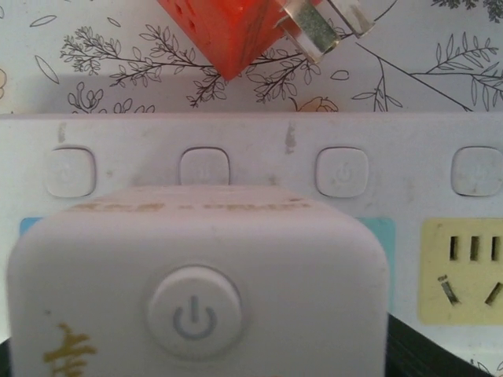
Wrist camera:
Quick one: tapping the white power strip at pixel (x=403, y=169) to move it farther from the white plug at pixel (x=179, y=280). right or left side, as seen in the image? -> left
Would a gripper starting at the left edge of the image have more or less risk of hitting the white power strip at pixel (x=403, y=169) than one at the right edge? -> less
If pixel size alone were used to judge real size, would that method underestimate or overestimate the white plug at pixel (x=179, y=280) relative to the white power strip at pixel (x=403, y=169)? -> overestimate
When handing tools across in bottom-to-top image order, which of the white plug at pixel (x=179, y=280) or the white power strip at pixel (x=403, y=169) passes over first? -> the white plug
